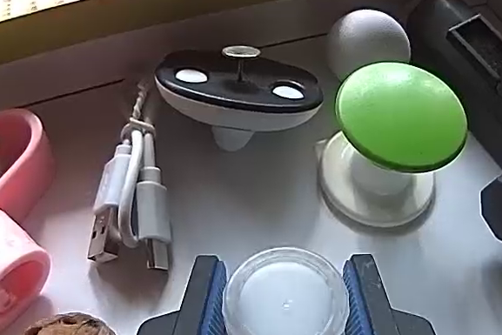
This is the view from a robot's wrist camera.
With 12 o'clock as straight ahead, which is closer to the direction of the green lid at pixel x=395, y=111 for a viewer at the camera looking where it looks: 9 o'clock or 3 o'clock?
3 o'clock
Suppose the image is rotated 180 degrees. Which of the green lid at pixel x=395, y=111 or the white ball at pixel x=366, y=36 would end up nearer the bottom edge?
the white ball
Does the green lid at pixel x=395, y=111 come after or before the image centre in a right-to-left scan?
before
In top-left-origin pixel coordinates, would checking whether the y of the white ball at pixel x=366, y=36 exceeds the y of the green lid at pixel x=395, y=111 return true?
no
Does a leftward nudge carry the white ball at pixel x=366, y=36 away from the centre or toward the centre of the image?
toward the centre
